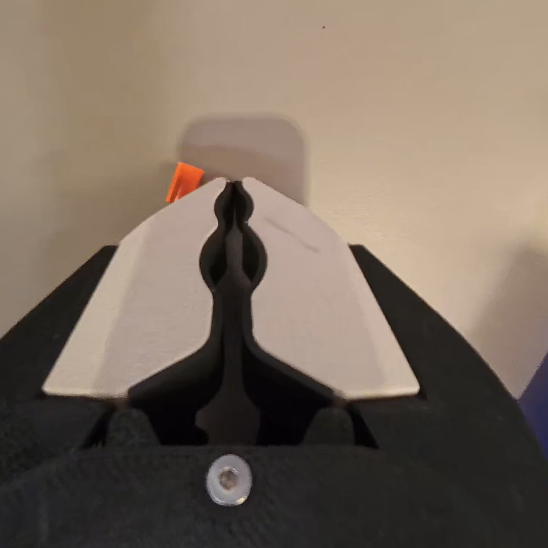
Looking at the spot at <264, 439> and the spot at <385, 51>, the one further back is the spot at <264, 439>.
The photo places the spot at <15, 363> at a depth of 6.8 centimeters.
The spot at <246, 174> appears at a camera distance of 14.7 centimeters.
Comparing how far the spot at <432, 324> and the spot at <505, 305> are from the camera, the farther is the spot at <505, 305>.
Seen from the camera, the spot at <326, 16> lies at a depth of 13.6 centimeters.
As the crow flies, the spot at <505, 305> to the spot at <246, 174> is 10.2 centimeters.
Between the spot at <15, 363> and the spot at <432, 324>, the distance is 7.7 centimeters.
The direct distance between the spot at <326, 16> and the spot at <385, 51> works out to 2.6 centimeters.
